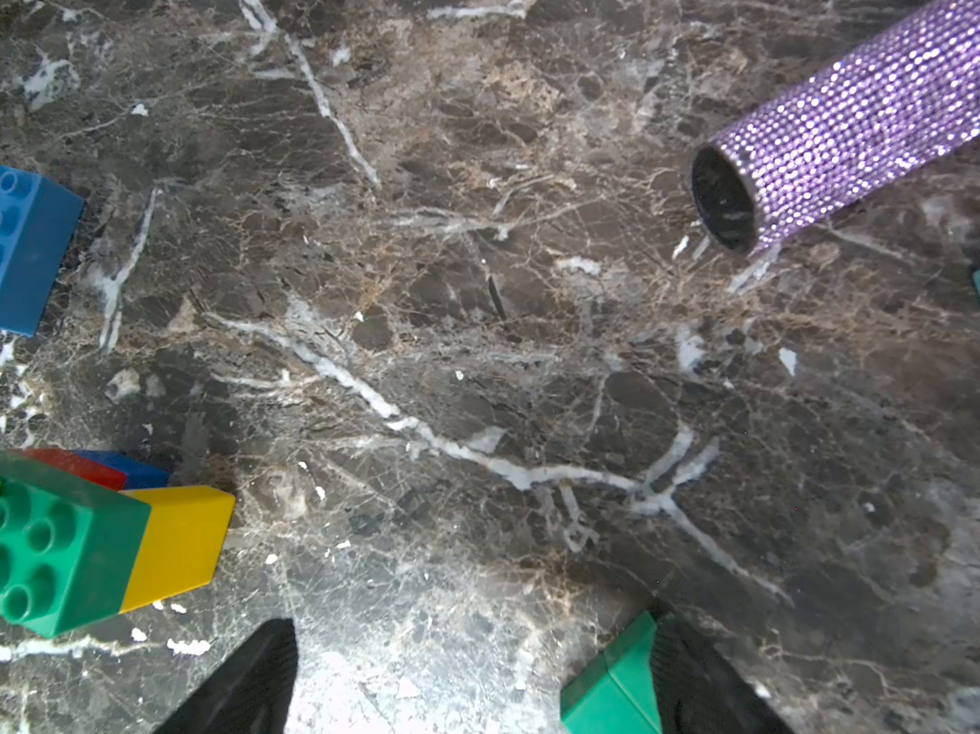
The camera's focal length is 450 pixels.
- Estimate the gripper-frame move that brings the fingertips to the loose green brick at column 613, row 707. [millimetres] Roughly is fine.
- right 41 millimeters, down 50 millimeters and forward 16 millimeters
